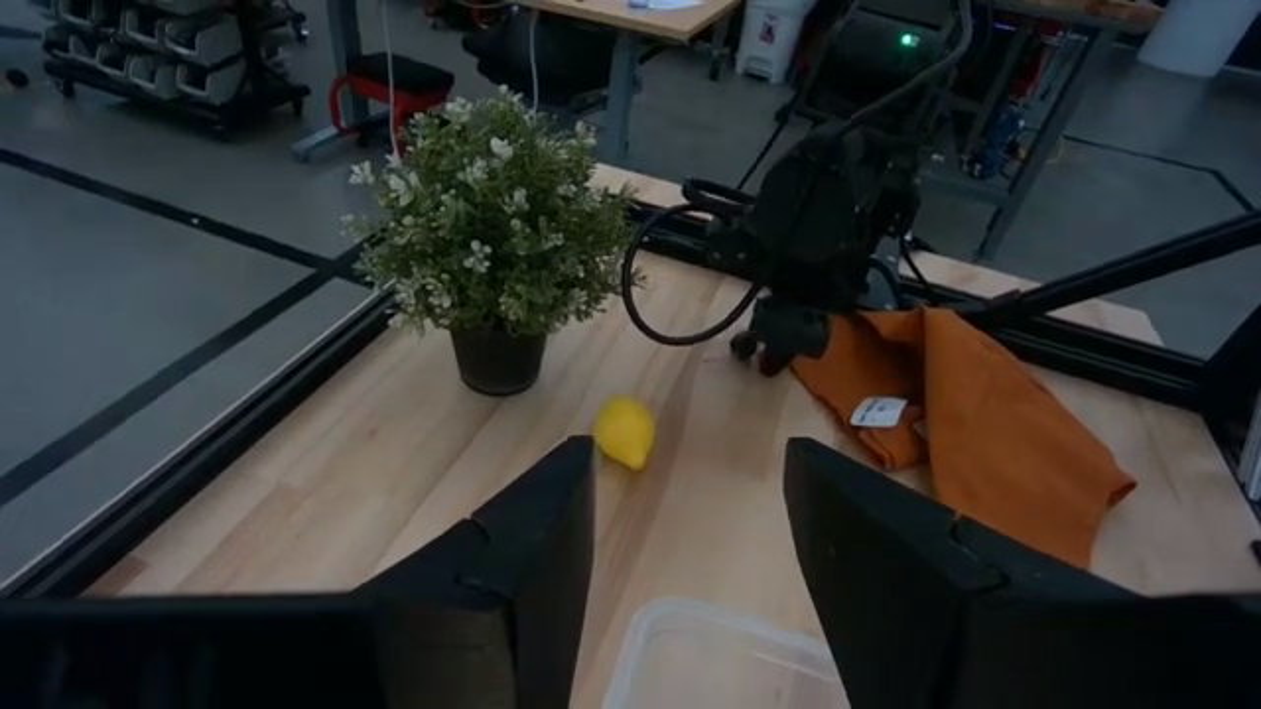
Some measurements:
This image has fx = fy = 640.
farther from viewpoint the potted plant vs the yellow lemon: yellow lemon
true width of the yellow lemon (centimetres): 4.5
